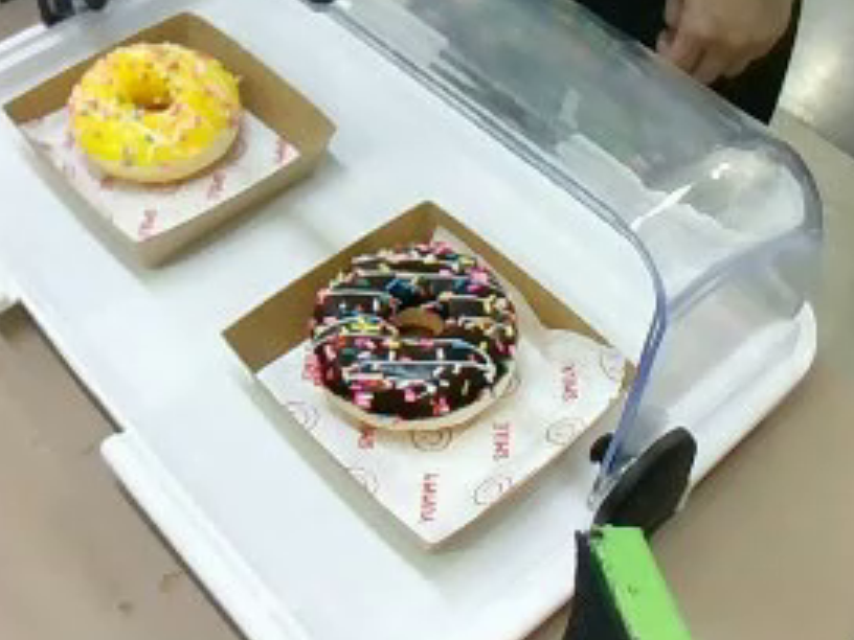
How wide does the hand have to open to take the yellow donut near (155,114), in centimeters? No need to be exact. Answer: About 9 cm.
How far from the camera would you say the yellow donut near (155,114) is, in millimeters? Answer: About 608 mm.
